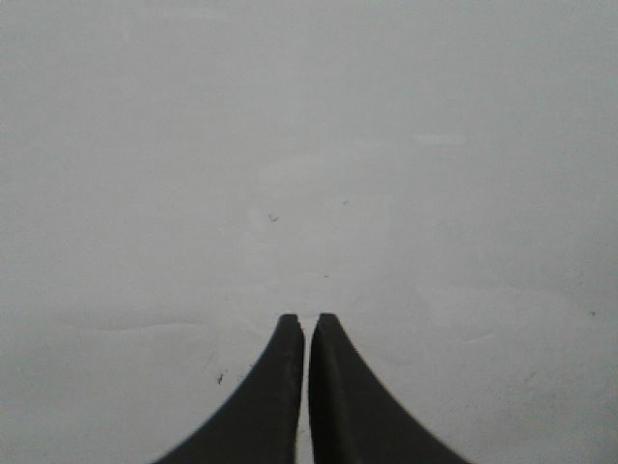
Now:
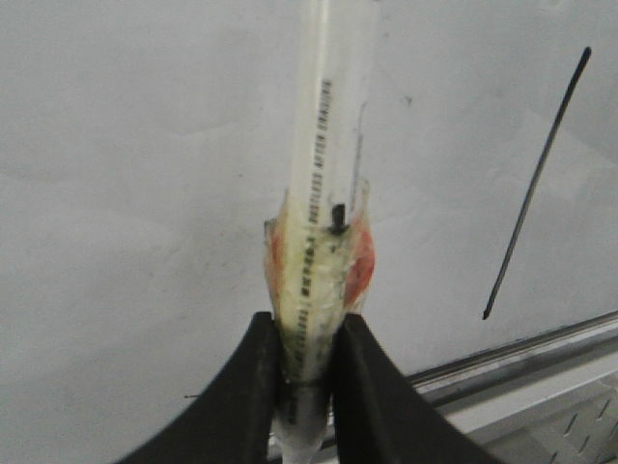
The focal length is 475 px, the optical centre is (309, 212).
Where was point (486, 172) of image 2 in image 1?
out of view
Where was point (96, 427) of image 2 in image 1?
out of view
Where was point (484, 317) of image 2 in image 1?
out of view
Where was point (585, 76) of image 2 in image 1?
out of view
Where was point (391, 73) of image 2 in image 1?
[580, 300]
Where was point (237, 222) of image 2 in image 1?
[484, 384]
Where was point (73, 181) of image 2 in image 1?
[411, 366]
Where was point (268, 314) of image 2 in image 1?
on the gripper
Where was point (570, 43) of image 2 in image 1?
out of view
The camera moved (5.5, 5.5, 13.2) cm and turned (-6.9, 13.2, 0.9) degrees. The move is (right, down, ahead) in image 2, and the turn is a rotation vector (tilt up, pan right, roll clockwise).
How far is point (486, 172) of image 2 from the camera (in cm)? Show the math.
Match in image 1: out of view, so can't triangulate
Depth by eye ≈ 18.7 cm
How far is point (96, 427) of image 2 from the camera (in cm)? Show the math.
Match in image 1: out of view, so can't triangulate
Depth by eye ≈ 15.9 cm
